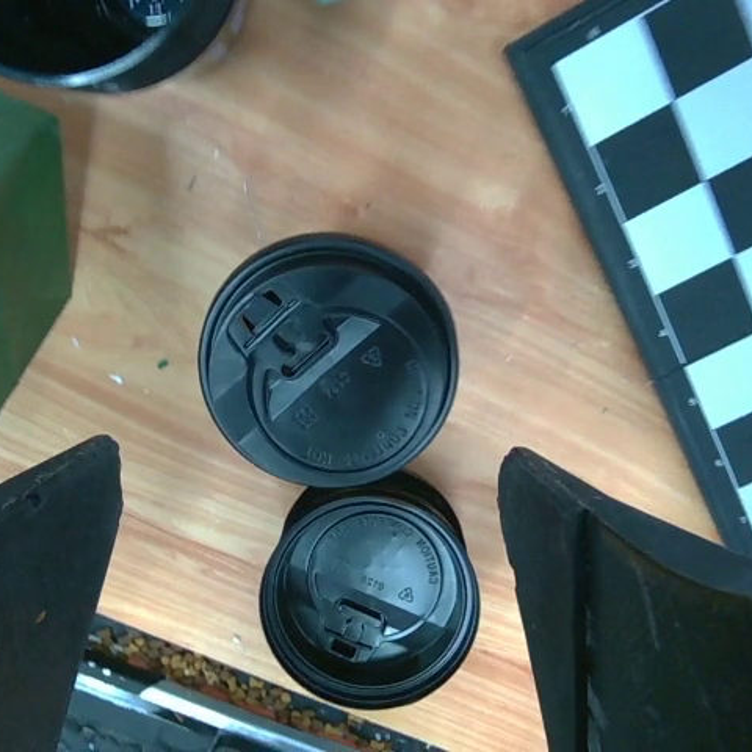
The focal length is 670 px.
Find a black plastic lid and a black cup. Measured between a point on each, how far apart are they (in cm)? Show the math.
Black plastic lid: pixel (329, 336), depth ~ 21.8 cm
Black cup: pixel (39, 50), depth ~ 20.6 cm
Offset in the image plane ~ 12.5 cm
Depth offset = 21.8 - 20.6 = 1.2 cm
Distance = sqrt(offset in the image plane**2 + depth offset**2) = sqrt(12.5**2 + 1.2**2) = 12.6 cm
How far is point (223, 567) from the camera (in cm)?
36.6
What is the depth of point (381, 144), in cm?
29.6
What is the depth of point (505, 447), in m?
0.340
